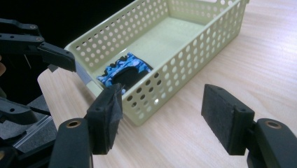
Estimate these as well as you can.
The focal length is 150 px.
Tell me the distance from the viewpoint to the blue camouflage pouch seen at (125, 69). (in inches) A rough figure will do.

Roughly 11 inches

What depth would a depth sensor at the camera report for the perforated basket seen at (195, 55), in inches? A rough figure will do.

Roughly 9 inches

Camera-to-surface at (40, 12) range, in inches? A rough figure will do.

Roughly 36 inches

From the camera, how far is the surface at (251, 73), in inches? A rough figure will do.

Roughly 9 inches

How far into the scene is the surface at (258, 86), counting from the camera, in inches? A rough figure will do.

Roughly 9 inches

